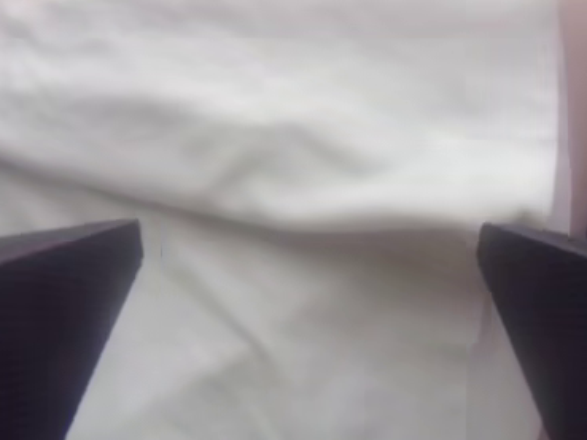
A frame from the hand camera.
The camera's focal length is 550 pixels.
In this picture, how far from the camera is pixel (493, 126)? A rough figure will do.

~24 cm

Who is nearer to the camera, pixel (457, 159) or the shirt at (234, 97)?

pixel (457, 159)

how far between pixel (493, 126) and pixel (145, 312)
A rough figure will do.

~19 cm

